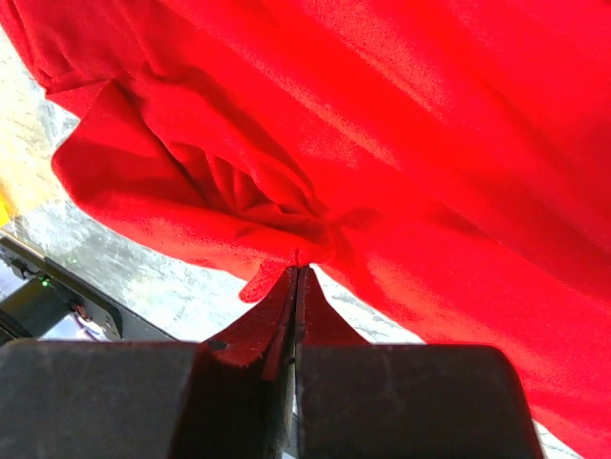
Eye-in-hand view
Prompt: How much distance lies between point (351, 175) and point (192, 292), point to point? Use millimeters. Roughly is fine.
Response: 212 mm.

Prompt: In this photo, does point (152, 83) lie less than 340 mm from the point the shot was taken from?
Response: Yes.

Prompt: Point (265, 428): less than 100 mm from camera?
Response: Yes.

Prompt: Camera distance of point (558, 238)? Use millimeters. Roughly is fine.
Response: 131 mm.

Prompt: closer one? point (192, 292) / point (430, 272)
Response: Point (430, 272).

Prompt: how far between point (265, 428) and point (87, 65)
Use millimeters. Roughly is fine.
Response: 211 mm.

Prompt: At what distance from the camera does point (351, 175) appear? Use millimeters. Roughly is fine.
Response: 163 mm.

